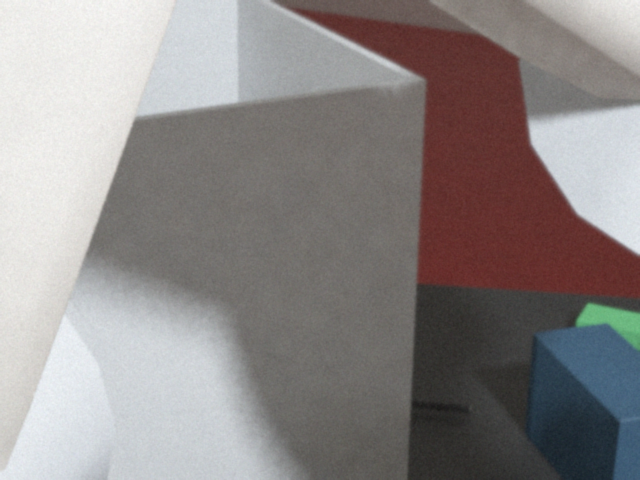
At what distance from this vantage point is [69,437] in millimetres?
423

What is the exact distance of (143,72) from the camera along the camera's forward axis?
322 mm

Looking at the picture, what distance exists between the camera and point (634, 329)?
826 mm

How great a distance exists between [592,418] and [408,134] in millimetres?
174

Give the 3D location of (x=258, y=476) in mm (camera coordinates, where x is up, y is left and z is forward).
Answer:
(-112, 29, 639)

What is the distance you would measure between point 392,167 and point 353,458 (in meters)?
0.151

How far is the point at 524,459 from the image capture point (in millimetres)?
721

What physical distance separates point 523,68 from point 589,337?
0.358 meters

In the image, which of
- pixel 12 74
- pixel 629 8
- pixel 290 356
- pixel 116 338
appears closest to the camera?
pixel 12 74

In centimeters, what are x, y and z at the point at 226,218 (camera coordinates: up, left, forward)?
(0.9, 4.0, 57.9)

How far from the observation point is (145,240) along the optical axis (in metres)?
0.565

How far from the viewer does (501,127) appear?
3.496 meters

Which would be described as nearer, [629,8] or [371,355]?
[629,8]

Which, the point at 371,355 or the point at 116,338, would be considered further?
the point at 371,355

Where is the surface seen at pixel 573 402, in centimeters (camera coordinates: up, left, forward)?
(-8.2, -12.8, 68.2)

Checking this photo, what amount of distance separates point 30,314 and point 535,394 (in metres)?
0.426

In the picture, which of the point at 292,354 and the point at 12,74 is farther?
the point at 292,354

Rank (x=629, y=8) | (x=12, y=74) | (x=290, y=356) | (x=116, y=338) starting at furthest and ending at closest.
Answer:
(x=290, y=356) → (x=116, y=338) → (x=629, y=8) → (x=12, y=74)

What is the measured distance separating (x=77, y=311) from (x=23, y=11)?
11.39 inches

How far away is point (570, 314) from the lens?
2.890 ft

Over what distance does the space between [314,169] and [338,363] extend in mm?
101

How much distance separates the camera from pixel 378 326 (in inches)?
25.20

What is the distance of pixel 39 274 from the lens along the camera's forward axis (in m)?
0.339
